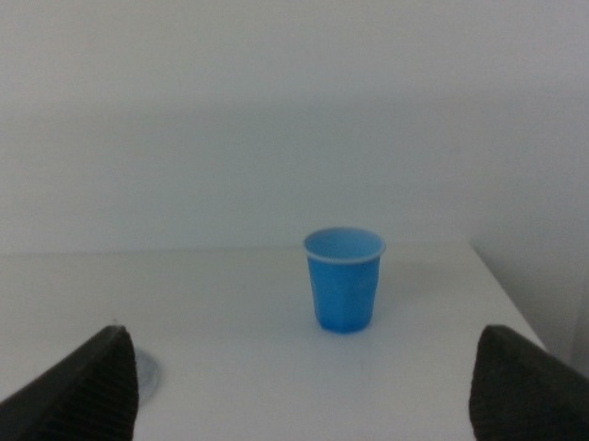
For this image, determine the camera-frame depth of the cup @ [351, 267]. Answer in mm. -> I'd estimate 444 mm.
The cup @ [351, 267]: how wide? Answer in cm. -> Maybe 5.5 cm.
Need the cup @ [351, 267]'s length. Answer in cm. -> Estimated 9.3 cm.
